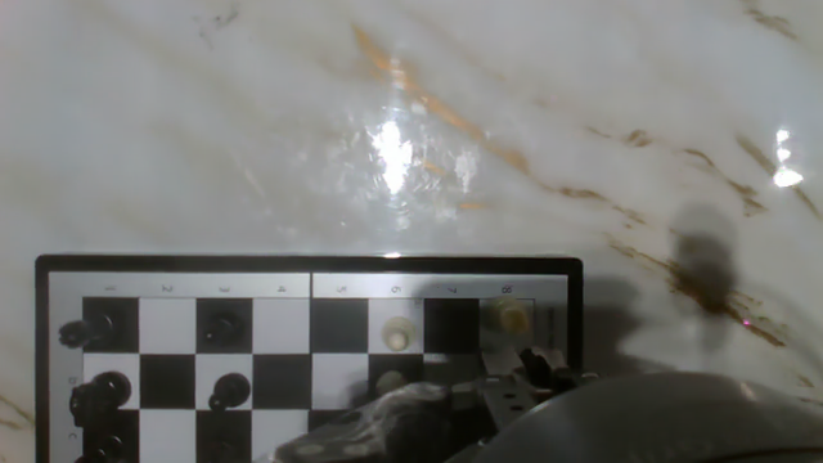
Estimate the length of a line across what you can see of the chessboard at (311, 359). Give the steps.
True span ~ 21.8 cm
Endpoints: (37, 359), (580, 359)
Apparent span = 580 - 37 = 543 px
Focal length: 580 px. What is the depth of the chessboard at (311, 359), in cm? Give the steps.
Distance from the camera = focal length * true span / apparent span = 580 * 21.8 / 543 = 23.3 cm
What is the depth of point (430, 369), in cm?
23.5
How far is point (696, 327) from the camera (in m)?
0.25
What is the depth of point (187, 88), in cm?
24.7
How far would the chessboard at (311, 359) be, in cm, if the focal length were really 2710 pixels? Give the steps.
Distance from the camera = focal length * true span / apparent span = 2710 * 21.8 / 543 = 108.8 cm
